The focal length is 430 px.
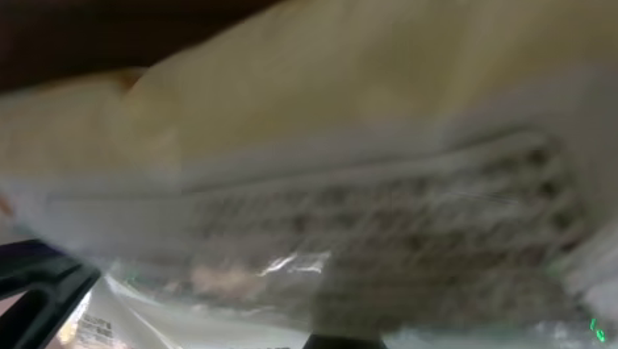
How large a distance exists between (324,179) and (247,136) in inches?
0.73

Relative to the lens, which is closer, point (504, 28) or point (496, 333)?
point (504, 28)

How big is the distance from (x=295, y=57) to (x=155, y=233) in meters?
0.060

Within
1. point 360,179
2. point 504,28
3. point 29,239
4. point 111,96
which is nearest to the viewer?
point 504,28

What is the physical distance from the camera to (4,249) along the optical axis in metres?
0.126

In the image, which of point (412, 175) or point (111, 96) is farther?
point (111, 96)

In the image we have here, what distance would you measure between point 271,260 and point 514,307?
0.180 feet

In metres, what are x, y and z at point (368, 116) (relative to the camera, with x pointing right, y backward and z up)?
(0.012, -0.081, 0.011)

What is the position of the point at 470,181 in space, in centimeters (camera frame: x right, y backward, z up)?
(3.1, -7.8, -0.1)

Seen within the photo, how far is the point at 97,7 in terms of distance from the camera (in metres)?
0.101

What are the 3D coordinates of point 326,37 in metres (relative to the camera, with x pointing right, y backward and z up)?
(0.003, -0.078, 0.025)

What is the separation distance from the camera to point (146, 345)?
0.134 metres

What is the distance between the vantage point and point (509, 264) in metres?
0.083

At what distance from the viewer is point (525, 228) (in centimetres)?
7.8

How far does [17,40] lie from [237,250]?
82 mm

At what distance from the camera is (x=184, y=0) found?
0.090 meters

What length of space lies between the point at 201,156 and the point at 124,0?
1.49 inches

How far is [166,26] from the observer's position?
0.316 feet

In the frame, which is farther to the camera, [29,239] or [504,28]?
[29,239]

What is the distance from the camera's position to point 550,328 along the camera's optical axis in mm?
86

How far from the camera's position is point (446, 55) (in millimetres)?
71

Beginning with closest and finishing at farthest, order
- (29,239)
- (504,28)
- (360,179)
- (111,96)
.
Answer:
(504,28) → (360,179) → (111,96) → (29,239)

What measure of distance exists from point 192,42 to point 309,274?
58 mm
